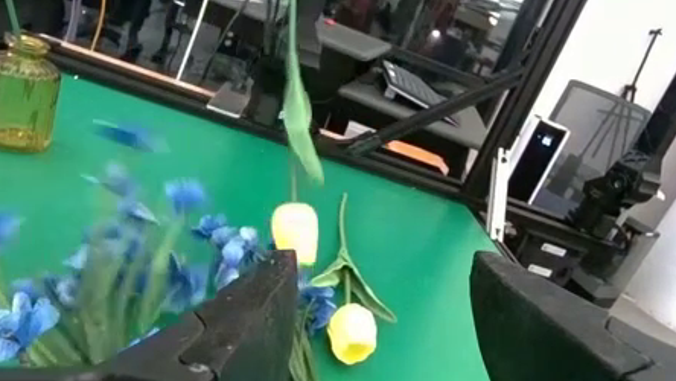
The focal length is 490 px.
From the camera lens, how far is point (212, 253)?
43.7 centimetres

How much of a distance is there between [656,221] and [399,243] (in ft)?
11.28

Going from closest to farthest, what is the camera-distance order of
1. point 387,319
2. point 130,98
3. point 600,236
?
point 387,319 → point 130,98 → point 600,236

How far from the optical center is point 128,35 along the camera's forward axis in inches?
103.35

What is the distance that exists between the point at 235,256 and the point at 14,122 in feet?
0.87

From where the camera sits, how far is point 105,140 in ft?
1.85

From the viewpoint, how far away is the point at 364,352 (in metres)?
0.36

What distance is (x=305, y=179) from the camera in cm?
68.2

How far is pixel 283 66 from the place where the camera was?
0.71 m

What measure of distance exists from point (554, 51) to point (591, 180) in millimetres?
270

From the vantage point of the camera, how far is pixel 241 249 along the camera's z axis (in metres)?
0.38

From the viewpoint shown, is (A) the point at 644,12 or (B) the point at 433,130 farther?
(A) the point at 644,12

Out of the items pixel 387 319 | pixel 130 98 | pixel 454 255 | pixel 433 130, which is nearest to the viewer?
pixel 387 319

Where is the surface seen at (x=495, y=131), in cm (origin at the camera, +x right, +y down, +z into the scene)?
(25.6, -9.5, 79.9)

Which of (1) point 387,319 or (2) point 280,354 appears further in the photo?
(1) point 387,319

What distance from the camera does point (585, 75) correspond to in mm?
3253

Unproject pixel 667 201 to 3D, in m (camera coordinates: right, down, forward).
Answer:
(2.223, 0.078, 3.284)

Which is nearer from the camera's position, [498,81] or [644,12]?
[498,81]

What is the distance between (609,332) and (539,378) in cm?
1.4

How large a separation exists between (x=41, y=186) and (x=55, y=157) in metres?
0.07

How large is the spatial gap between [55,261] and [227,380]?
0.36 meters

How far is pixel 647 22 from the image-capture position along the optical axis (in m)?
3.09

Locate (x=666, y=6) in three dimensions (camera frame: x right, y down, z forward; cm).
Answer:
(205.7, -115.0, 304.2)
